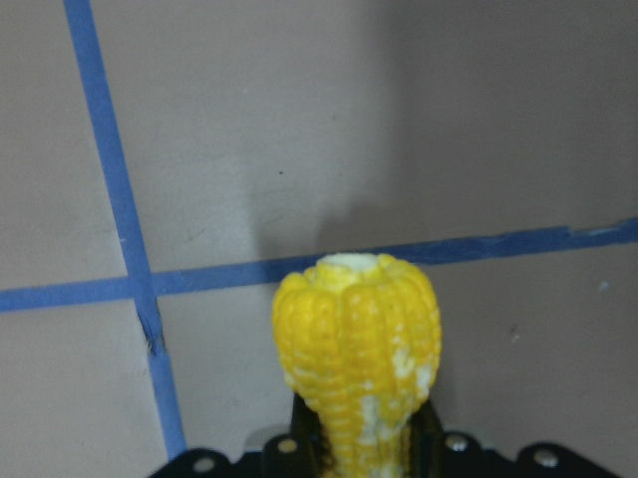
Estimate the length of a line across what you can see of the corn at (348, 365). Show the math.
Physical size ≈ 4.7 cm
Edge pixels: (282, 365), (438, 365)
Size in pixels = 438 − 282 = 156 px
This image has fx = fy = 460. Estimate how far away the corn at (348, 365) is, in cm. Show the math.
Distance from the camera = focal length × physical size / size in pixels = 460 × 4.7 / 156 = 13.9 cm
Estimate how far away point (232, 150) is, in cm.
18.1
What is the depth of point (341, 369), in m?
0.131
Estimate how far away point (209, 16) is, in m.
0.169
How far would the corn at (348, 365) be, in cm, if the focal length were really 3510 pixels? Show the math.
Distance from the camera = focal length × physical size / size in pixels = 3510 × 4.7 / 156 = 105.8 cm
